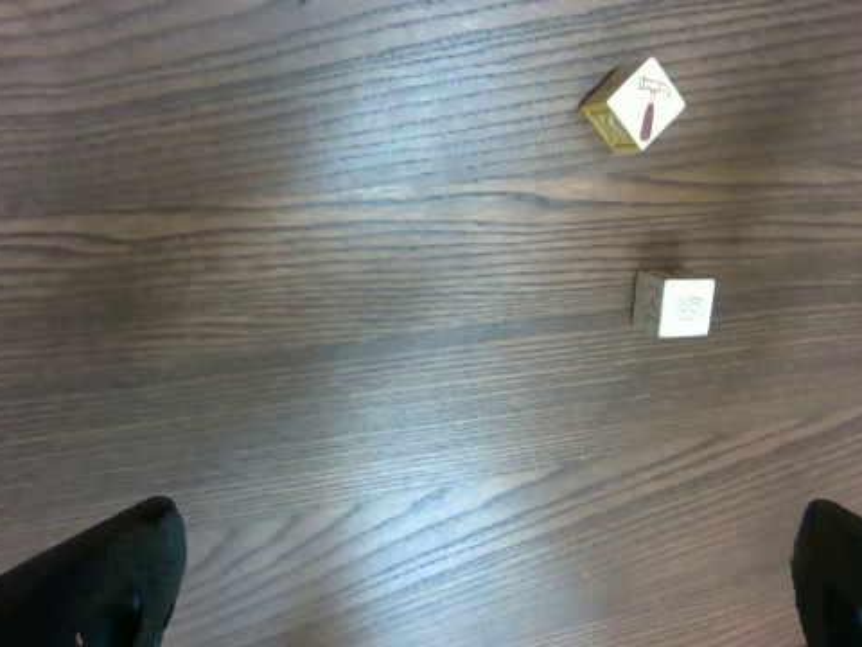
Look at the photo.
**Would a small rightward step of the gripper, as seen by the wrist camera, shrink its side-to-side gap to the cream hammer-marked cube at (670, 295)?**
Yes

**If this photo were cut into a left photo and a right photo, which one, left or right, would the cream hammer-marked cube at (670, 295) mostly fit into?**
Right

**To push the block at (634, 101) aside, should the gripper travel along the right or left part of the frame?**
Right

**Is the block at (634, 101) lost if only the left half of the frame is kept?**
Yes

